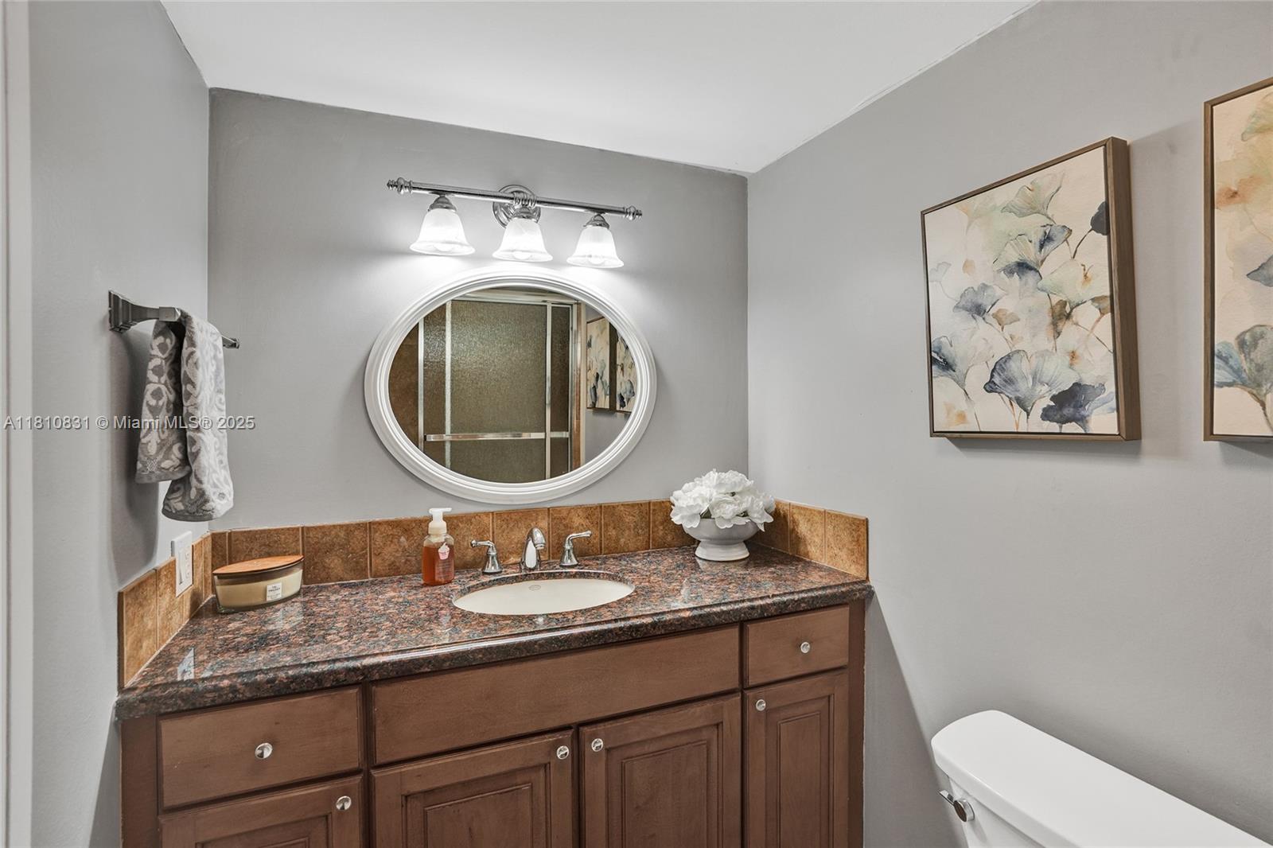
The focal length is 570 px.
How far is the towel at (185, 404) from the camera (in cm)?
99.7
